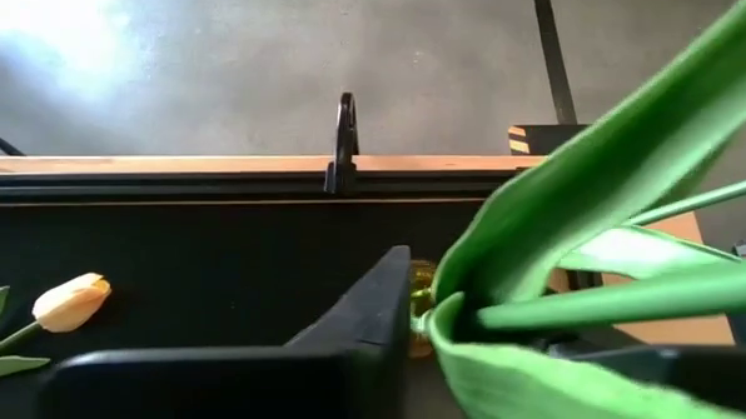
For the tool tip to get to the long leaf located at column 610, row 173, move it 1.0 in right, 1.3 in up and 1.0 in back.
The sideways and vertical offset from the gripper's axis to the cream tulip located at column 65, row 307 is 10.2 in left and 4.8 in down.
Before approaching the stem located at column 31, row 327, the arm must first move 11.5 in left and 5.6 in down.
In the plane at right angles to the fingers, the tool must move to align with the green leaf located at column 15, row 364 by 11.4 in left and 6.2 in down.
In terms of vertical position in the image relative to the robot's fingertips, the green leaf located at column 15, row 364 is further down.
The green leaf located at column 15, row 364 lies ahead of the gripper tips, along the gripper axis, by 5.1 in.
